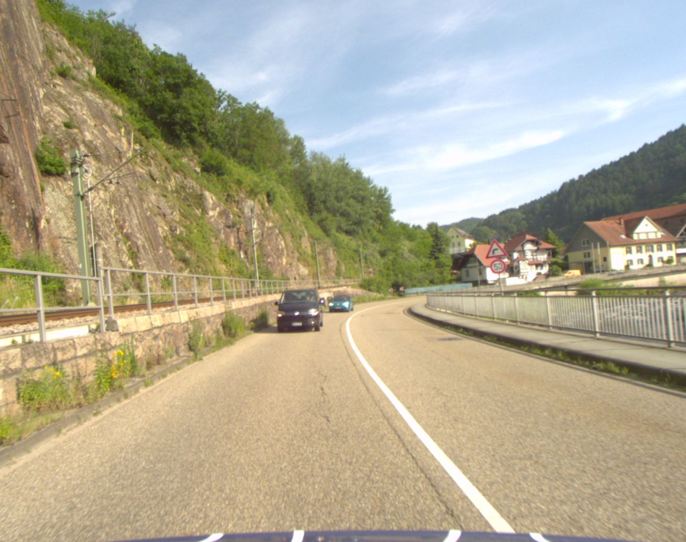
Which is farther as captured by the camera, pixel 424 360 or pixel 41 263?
pixel 41 263

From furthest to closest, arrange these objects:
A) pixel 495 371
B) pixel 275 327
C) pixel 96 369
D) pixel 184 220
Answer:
pixel 184 220, pixel 275 327, pixel 495 371, pixel 96 369

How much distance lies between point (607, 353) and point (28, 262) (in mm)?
21061

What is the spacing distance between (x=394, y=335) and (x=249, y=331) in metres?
7.67

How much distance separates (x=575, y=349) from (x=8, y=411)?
10326 millimetres

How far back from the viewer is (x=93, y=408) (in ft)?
20.3

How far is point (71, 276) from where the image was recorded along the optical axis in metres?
22.7

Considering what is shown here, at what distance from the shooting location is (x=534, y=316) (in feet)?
50.3

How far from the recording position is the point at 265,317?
2366cm

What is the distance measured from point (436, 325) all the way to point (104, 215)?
70.4ft

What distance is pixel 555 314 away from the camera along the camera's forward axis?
13.9 metres

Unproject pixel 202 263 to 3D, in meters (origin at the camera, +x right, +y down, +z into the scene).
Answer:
(-12.21, -0.63, 38.62)

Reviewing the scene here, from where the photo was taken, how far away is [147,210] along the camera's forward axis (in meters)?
34.0

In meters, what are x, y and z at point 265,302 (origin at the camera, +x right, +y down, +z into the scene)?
(-4.78, 1.94, 27.33)

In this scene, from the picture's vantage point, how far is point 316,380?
915 cm

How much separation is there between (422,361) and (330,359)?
213cm

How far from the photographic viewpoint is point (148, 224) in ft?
109

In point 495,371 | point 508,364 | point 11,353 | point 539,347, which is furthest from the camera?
point 539,347

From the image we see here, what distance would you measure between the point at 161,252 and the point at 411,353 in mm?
26944

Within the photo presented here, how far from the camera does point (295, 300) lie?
2179cm

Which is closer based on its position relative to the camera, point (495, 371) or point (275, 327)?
point (495, 371)

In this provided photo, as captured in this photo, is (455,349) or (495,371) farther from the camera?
(455,349)

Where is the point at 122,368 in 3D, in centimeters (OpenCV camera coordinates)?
(-414, 181, 814)
